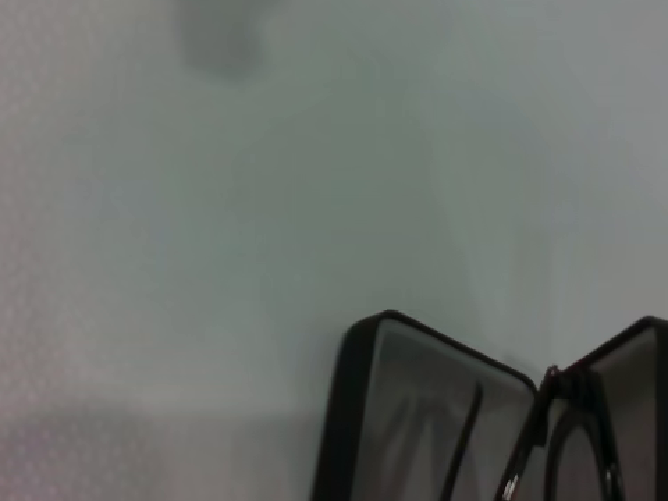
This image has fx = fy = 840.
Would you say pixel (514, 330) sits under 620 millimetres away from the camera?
Yes
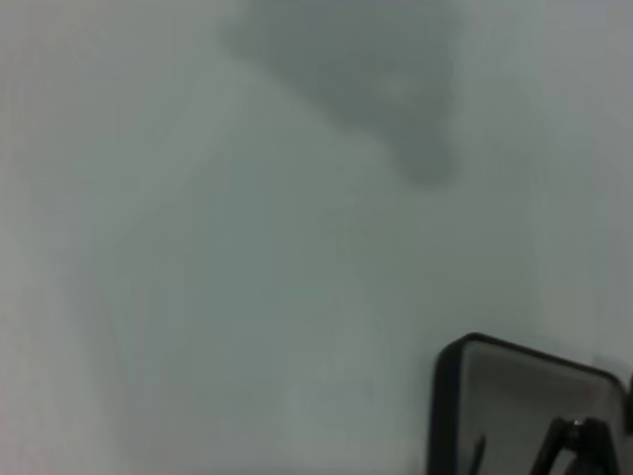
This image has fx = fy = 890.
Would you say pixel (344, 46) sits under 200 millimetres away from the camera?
No
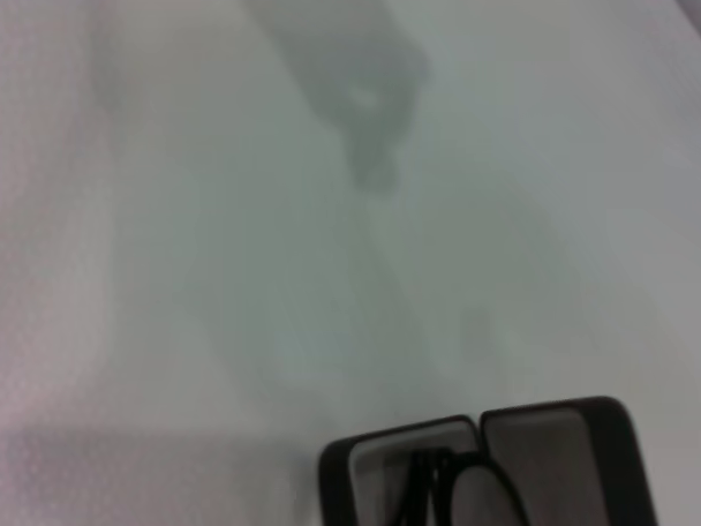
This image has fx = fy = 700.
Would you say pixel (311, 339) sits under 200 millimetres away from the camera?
No
